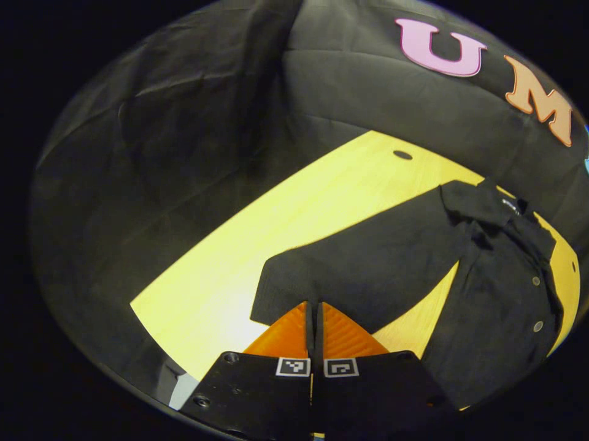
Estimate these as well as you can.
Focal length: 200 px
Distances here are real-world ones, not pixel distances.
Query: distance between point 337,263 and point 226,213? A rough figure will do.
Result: 543 mm
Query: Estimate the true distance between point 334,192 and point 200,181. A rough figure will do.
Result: 423 mm
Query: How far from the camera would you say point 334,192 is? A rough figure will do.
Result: 274 mm
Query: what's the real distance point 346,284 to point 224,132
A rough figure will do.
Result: 571 mm
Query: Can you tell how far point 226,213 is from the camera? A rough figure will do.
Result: 646 mm
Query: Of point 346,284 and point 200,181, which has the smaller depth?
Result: point 346,284
